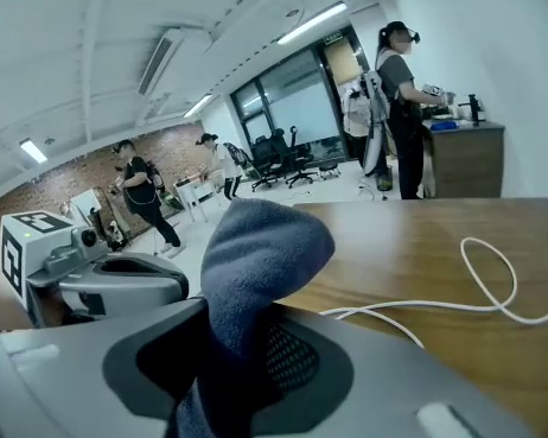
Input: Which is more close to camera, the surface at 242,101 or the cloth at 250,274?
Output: cloth at 250,274
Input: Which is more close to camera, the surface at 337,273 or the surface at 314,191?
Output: surface at 337,273
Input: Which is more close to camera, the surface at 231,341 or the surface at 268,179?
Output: surface at 231,341
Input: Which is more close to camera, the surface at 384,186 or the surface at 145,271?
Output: surface at 145,271
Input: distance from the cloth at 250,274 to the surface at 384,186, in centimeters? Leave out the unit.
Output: 245.9
